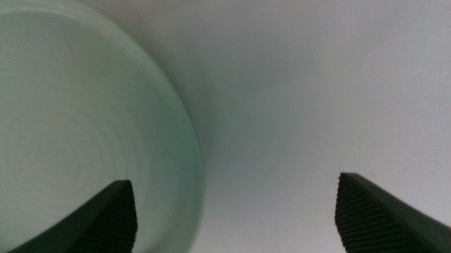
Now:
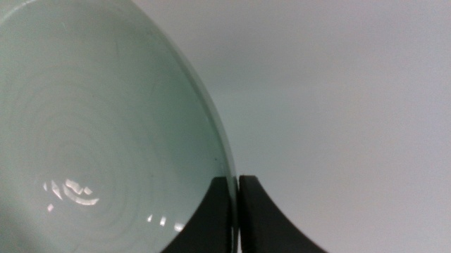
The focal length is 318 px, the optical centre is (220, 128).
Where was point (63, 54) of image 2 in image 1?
out of view
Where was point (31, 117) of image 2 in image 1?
out of view
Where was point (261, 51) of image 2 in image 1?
out of view
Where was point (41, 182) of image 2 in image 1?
out of view
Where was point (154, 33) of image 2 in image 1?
out of view
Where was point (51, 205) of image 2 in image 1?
out of view
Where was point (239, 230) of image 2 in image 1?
on the gripper
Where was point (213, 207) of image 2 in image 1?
on the gripper
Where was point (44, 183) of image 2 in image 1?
out of view
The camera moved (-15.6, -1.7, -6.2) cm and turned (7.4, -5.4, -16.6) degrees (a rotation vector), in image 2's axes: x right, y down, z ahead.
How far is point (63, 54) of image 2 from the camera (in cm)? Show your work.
In image 1: out of view, so can't triangulate
Depth by eye ≈ 17.9 cm
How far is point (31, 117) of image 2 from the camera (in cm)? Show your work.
In image 1: out of view, so can't triangulate
Depth by eye ≈ 19.3 cm
